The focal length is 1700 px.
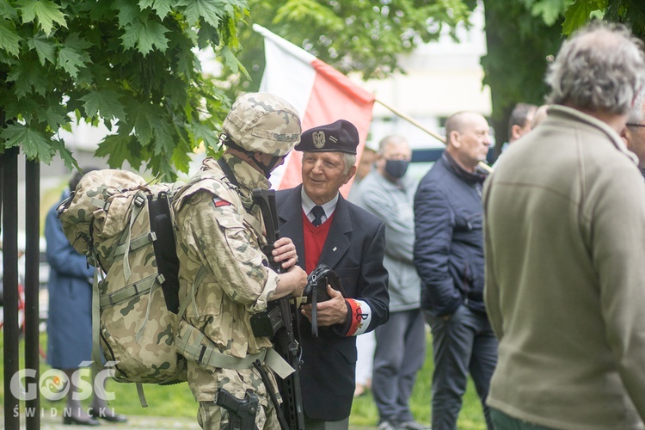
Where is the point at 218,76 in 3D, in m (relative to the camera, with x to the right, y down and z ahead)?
(-1.61, -2.15, 26.35)

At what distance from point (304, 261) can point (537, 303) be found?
3326 millimetres

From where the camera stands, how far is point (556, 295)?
4383 mm

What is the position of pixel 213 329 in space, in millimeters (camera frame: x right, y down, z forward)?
(-405, 427, 6325)

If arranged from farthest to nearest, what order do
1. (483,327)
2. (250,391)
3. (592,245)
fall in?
(483,327) > (250,391) > (592,245)

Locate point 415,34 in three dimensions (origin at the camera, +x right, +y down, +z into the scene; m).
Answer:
(1.34, -2.58, 24.32)

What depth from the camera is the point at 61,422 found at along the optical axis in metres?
14.1

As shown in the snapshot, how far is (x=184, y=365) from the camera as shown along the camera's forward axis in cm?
673

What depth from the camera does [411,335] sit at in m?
13.9

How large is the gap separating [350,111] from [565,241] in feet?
23.2

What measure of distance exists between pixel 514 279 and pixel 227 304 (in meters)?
2.00

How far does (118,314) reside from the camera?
672 cm

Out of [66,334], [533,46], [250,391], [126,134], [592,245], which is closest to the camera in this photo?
[592,245]

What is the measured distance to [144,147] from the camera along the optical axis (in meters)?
8.81

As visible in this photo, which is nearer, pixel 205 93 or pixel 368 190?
pixel 205 93

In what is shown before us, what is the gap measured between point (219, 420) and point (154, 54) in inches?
98.7

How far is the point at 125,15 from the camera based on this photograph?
764 cm

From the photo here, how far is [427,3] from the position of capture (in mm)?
23633

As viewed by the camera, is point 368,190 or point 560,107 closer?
point 560,107

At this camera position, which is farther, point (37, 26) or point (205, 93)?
point (205, 93)

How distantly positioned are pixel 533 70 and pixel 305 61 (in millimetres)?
6515

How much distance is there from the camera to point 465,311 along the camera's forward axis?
417 inches

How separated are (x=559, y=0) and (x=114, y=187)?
9.48 meters
